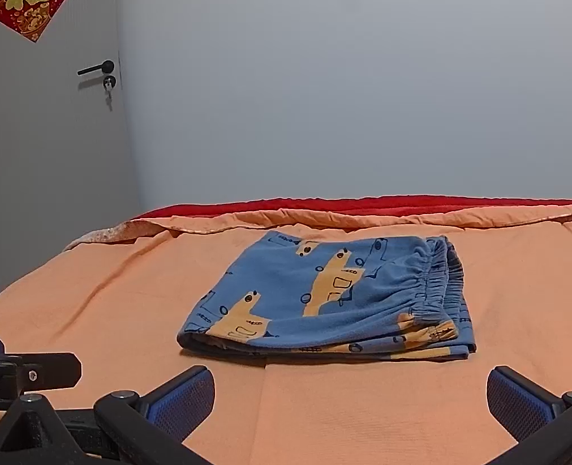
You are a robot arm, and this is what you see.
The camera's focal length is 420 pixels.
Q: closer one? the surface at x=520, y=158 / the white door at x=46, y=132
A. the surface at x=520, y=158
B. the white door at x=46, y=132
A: A
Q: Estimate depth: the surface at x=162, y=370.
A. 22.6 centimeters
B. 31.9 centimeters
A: B
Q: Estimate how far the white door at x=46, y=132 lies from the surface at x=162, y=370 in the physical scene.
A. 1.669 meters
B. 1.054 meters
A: A
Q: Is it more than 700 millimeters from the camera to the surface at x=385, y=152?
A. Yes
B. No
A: A
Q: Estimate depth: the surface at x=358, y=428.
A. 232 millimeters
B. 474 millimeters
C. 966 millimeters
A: A
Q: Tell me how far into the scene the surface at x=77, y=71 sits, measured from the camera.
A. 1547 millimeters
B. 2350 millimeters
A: A
